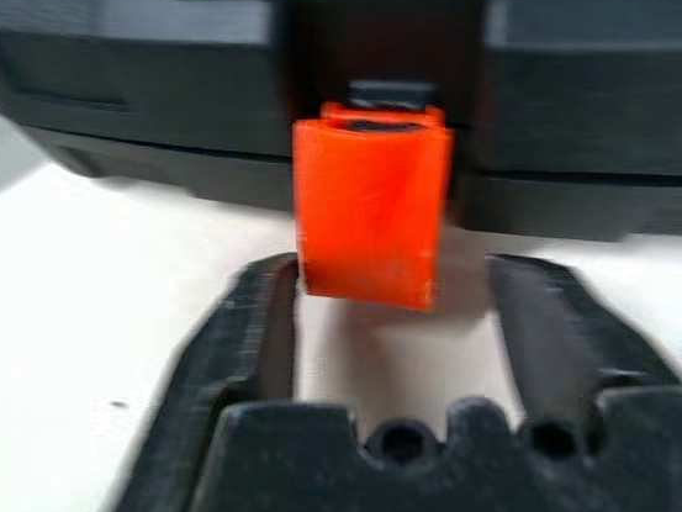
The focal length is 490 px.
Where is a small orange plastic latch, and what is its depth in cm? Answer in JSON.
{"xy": [373, 169], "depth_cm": 9.1}
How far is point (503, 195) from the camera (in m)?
0.109
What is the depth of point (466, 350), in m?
0.113
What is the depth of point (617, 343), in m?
0.068
